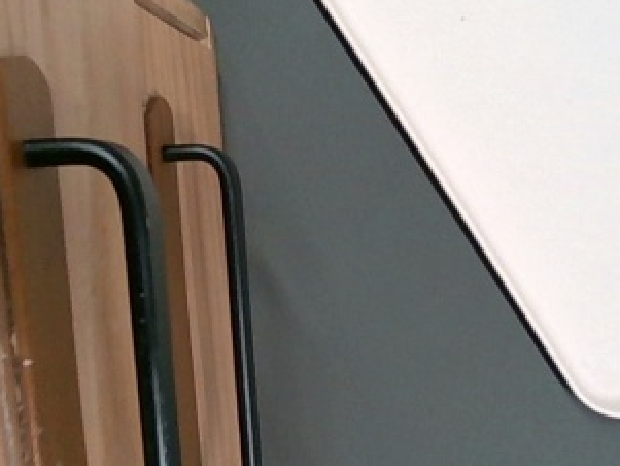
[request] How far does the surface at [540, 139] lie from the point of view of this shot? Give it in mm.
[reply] 451 millimeters
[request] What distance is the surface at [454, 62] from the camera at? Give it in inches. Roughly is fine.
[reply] 18 inches
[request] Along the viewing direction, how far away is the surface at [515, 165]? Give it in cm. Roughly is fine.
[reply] 45 centimeters
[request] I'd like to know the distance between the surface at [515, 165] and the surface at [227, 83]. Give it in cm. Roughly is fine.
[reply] 17 centimeters
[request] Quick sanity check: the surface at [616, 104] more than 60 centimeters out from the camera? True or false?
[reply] false
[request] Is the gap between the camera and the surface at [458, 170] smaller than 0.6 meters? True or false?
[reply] true
